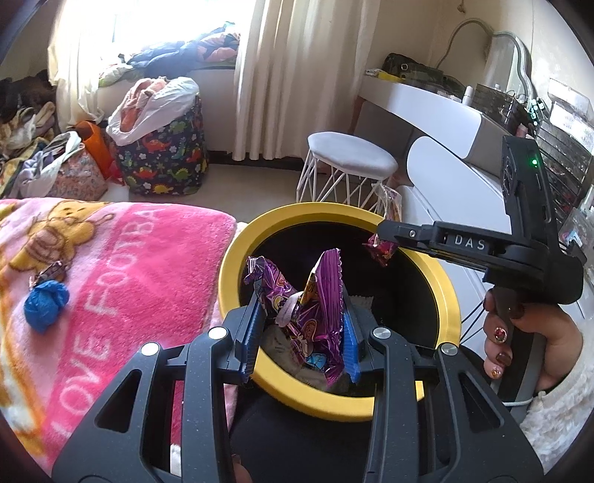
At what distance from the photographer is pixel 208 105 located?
3.659ft

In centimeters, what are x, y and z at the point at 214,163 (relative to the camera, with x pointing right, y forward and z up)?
(-54.5, 138.8, 48.0)

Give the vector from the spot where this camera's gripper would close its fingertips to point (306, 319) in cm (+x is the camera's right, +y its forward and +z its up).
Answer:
(0.5, -3.0, -0.3)

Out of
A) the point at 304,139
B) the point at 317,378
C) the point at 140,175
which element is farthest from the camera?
the point at 304,139

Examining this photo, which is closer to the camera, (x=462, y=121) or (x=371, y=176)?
(x=462, y=121)

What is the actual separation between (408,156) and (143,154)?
44.95 inches

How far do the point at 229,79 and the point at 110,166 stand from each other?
38.75 inches

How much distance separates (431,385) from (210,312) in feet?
0.670

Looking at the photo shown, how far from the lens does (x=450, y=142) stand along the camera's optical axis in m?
0.492

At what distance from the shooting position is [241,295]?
0.205 meters

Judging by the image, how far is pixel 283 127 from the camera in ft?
3.906

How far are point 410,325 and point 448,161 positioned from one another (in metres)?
0.487

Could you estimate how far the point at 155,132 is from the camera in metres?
0.807

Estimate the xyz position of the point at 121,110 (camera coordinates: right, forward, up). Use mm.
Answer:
(-851, 737, 610)

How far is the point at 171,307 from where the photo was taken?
194 millimetres

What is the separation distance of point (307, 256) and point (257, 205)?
89.9 cm

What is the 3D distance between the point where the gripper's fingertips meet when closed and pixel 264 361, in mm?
66

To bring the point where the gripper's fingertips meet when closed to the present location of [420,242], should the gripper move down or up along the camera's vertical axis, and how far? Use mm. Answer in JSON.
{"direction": "up", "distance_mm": 30}

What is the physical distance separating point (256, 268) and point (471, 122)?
2.049 ft

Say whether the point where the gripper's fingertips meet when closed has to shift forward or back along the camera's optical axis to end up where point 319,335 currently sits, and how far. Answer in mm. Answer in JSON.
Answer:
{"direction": "back", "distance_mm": 32}

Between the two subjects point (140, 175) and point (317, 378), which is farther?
point (140, 175)

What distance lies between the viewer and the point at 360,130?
127.6 cm

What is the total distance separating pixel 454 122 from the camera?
1.515 ft

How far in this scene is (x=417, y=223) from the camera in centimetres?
66.8

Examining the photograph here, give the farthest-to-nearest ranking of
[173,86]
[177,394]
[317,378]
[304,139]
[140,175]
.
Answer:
[304,139]
[140,175]
[173,86]
[317,378]
[177,394]

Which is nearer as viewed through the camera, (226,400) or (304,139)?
(226,400)

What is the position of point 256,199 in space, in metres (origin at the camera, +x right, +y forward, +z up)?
(-0.216, 1.212, 0.201)
